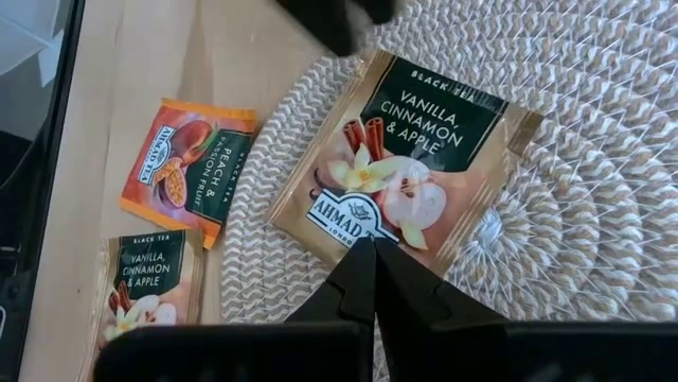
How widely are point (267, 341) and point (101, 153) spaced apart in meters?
0.285

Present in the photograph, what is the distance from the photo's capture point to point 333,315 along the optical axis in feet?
0.195

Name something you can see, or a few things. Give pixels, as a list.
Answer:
- mat (593, 191)
- tea sachet (408, 165)

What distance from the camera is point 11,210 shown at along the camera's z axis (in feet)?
0.880

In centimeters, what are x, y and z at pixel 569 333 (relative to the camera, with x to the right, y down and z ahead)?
(2.3, 1.4, 3.4)

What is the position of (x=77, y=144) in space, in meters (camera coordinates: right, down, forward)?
(-0.213, -0.036, 0.269)

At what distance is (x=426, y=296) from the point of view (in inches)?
2.63

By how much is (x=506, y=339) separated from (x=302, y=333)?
2.1cm

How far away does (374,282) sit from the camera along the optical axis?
0.075 metres

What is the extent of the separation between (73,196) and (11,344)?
4.43 inches

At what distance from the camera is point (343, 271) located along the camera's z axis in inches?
3.11

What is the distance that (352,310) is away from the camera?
0.200 feet

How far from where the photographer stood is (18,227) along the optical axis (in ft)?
0.884

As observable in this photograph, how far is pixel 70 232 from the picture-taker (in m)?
0.249

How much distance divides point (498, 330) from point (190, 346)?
3.2 centimetres
